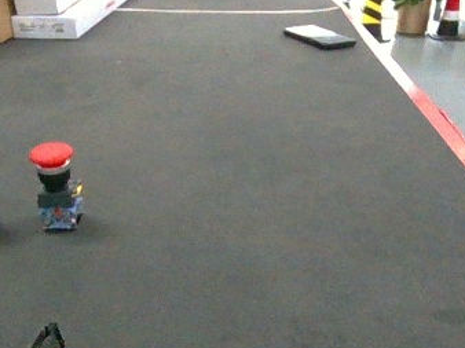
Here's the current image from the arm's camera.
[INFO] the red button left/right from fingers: 171 millimeters left
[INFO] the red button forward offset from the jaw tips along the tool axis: 373 millimeters
